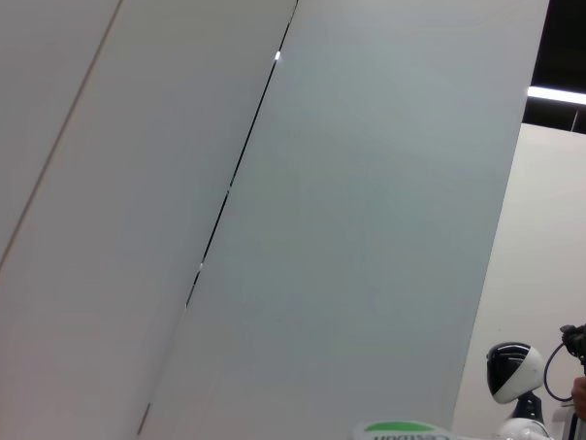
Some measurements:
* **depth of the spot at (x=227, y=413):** 0.819 m
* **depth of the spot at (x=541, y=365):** 2.058 m
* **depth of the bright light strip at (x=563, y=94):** 3.687 m
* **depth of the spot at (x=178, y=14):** 0.654 m
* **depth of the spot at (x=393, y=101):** 0.931 m
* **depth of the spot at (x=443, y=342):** 0.811 m
